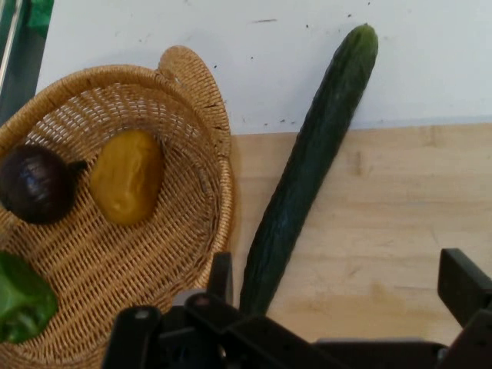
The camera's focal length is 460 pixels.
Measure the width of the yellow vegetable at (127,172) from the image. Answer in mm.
Roughly 63 millimeters
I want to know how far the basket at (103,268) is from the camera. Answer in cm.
Roughly 47.1 centimeters
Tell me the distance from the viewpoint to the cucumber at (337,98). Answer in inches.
Roughly 16.1 inches
